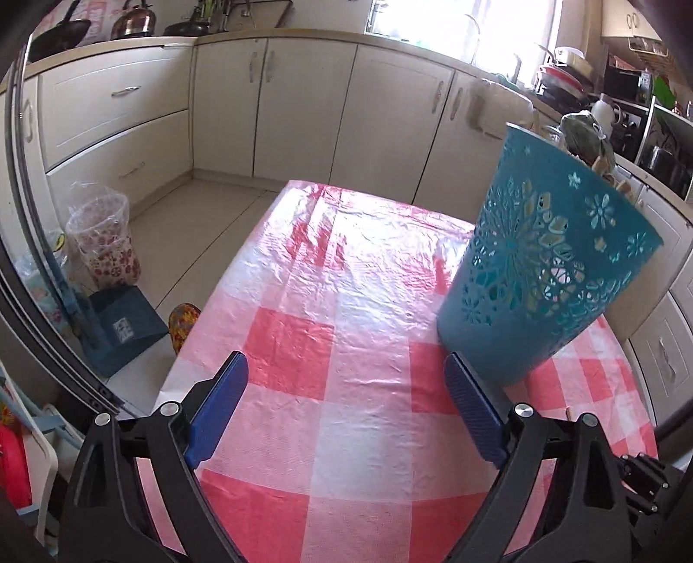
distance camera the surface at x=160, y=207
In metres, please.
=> About 0.972 metres
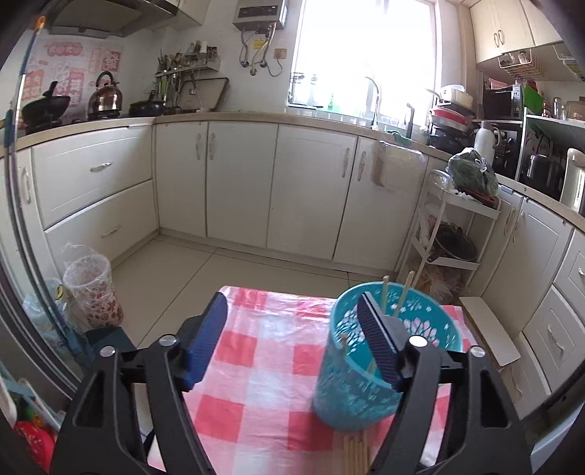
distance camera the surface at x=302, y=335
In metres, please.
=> About 0.332 metres
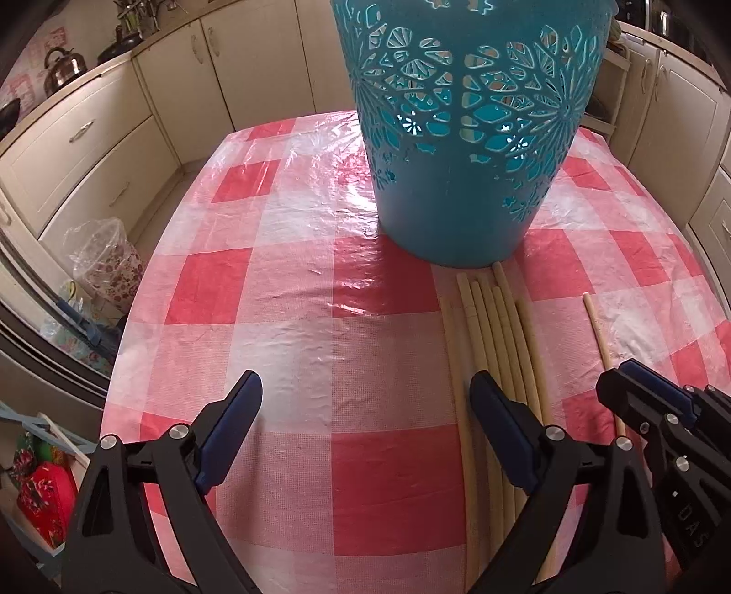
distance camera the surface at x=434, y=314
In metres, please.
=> About 0.138 metres
